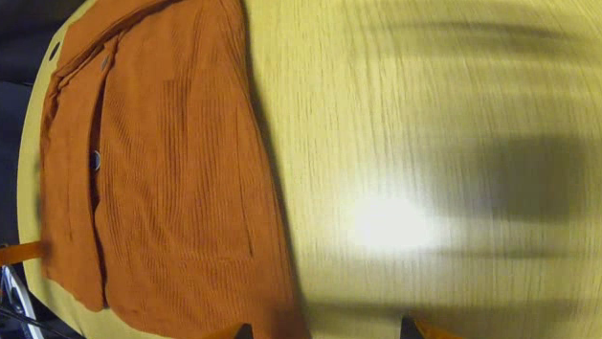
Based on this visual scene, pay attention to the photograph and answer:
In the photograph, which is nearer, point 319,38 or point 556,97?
point 556,97

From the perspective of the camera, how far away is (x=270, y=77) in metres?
0.185

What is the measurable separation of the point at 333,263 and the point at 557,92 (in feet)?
0.511

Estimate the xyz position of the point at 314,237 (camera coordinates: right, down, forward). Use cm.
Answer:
(0.7, 4.1, 15.7)

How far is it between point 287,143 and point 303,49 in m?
0.069

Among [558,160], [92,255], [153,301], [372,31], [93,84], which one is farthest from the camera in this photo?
[93,84]

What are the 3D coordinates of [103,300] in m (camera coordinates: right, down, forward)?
(-0.210, 0.144, 0.242)

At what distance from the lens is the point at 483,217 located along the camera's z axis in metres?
0.121

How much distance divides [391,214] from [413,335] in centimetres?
6.8

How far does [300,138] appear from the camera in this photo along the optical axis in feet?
0.556

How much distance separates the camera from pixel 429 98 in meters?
0.139

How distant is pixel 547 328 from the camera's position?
0.307 feet

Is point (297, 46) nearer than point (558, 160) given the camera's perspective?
No

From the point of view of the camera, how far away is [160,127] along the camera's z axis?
0.723 feet

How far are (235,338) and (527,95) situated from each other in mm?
193

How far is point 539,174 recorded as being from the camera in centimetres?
11.0

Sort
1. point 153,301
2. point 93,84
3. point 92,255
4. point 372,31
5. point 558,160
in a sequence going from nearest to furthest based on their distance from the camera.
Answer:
point 558,160 < point 372,31 < point 153,301 < point 92,255 < point 93,84

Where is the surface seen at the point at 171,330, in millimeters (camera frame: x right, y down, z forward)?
(-107, 141, 196)

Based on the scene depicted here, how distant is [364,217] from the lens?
14.7 centimetres

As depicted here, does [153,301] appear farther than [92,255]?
No

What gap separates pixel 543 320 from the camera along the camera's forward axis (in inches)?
3.80
